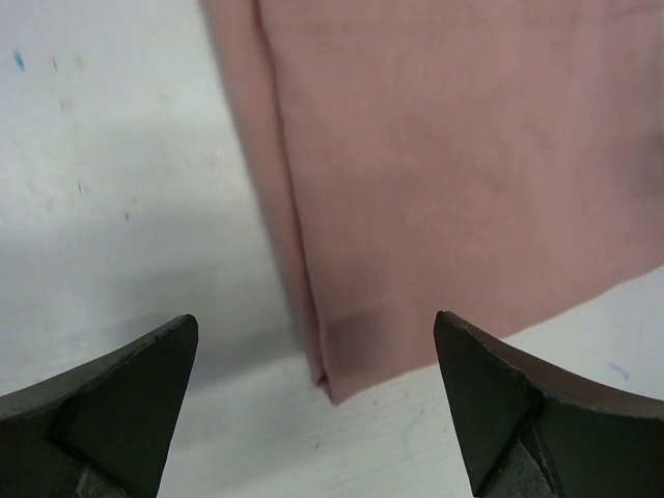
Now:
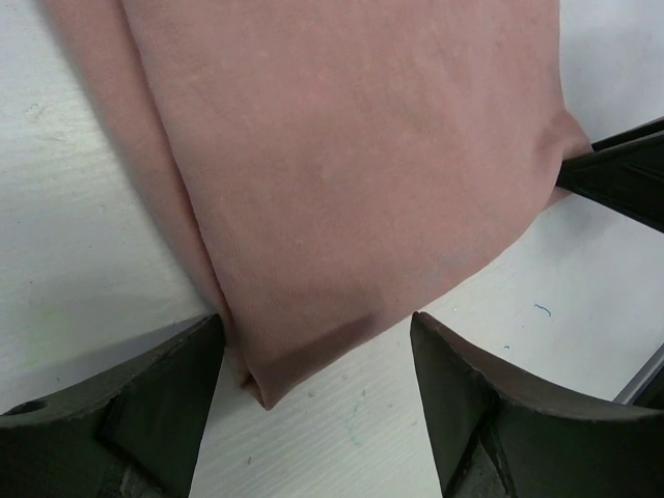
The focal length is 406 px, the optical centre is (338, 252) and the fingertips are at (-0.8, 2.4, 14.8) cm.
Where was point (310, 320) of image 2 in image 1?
[379, 339]
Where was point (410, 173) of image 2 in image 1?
[485, 229]
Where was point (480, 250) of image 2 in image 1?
[545, 303]
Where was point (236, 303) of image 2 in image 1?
[323, 318]
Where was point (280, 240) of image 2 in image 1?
[364, 271]
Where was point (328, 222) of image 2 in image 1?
[405, 261]
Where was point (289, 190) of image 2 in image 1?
[377, 232]
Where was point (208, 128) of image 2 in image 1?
[319, 175]
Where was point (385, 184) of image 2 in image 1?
[460, 235]
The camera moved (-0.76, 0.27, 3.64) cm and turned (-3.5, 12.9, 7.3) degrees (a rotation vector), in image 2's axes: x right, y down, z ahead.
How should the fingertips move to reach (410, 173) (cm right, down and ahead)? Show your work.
Match in image 1: (485, 229)
Lens distortion: small
With the camera's turn undone = (485, 229) rotated by (3.5, -12.9, -7.3) degrees = (383, 194)
Disparity in x = 383 - 410 = -27 px
Pixels from centre = 383 - 338 = 45 px
Depth = (focal length * move right - pixels from centre * move ahead) / disparity = (406 * (-0.76) - 45 * 3.64) / (-27) = (-308.56 - 163.8) / (-27) = -472.36 / (-27) = 17.5 cm
Right of the camera = (x - centre x) * depth / focal length = (410 - 338) * 17.5 / 406 = 3.1 cm
Down from the camera = (y - centre y) * depth / focal length = (173 - 252) * 17.5 / 406 = -3.4 cm
From the fingertips = (right, down, depth) - fingertips = (3.1, -3.4, 17.5) - (-0.8, 2.4, 14.8) = (3.9, -5.8, 2.7) cm
Between the fingers? no
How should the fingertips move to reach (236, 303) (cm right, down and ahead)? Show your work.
Match in image 1: (323, 318)
Lens distortion: small
With the camera's turn undone = (323, 318) rotated by (3.5, -12.9, -7.3) degrees = (237, 302)
Disparity in x = 237 - 236 = 1 px, too small to triangulate
Depth by eye ≈ 14.2 cm
Right of the camera = (x - centre x) * depth / focal length = (236 - 338) * 14.2 / 406 = -3.6 cm
Down from the camera = (y - centre y) * depth / focal length = (303 - 252) * 14.2 / 406 = 1.8 cm
From the fingertips = (right, down, depth) - fingertips = (-3.6, 1.8, 14.2) - (-0.8, 2.4, 14.8) = (-2.8, -0.6, -0.6) cm
Between the fingers? maybe
